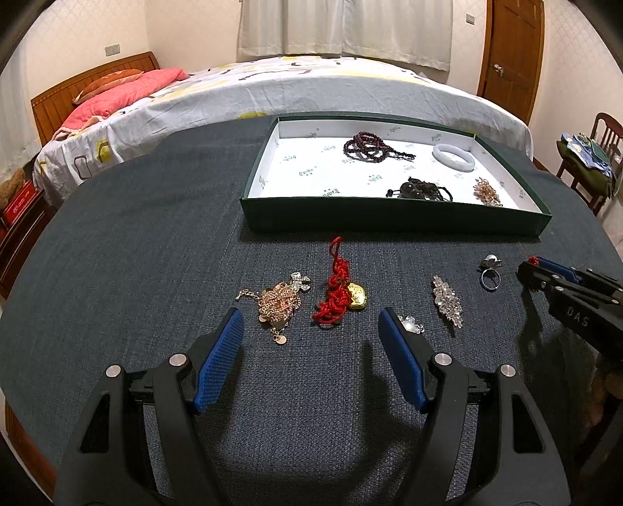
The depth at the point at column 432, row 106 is 459 mm.
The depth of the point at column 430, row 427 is 45 mm.
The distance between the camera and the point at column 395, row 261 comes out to 175 mm.
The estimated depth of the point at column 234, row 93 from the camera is 477 mm.
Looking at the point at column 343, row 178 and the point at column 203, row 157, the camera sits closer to the point at column 343, row 178.
